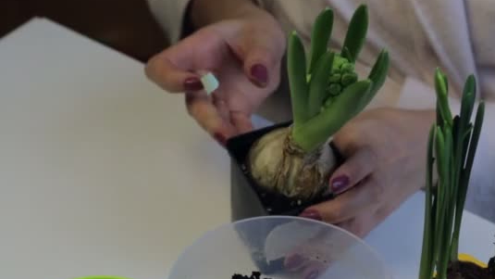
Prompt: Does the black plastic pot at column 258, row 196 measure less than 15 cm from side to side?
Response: yes

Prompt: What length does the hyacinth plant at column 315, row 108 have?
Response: Tip to tip, the hyacinth plant at column 315, row 108 measures about 13.6 cm.

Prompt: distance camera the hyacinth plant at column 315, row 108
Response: The hyacinth plant at column 315, row 108 appears at a camera distance of 76.6 cm.

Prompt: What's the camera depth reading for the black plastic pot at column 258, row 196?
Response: The camera sees the black plastic pot at column 258, row 196 at a depth of 80.4 cm.

